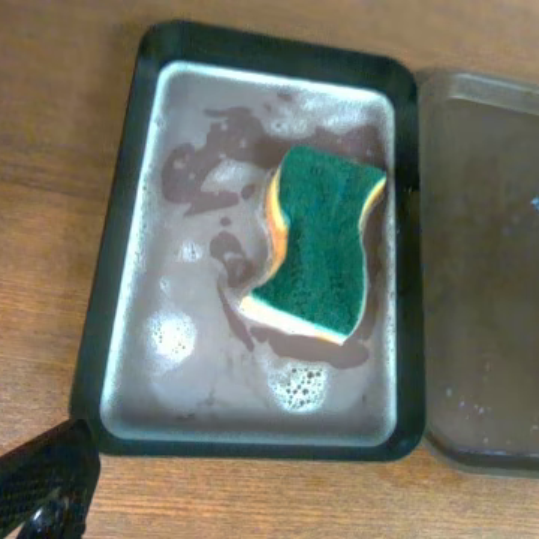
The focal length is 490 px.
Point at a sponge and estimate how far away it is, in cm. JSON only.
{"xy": [306, 300], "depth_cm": 28.6}
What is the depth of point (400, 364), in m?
0.31
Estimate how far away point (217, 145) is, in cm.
33.4
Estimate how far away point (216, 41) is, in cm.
33.7
